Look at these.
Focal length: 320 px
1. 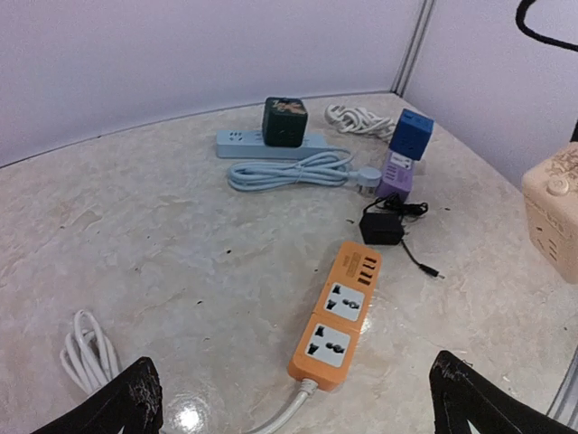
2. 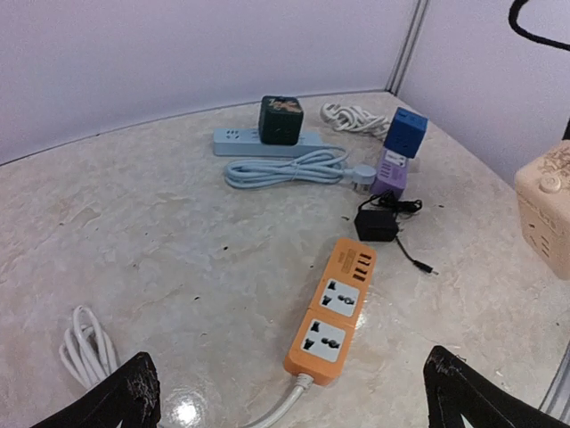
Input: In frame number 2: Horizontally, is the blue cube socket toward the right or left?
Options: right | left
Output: right
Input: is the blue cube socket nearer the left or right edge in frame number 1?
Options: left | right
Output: right
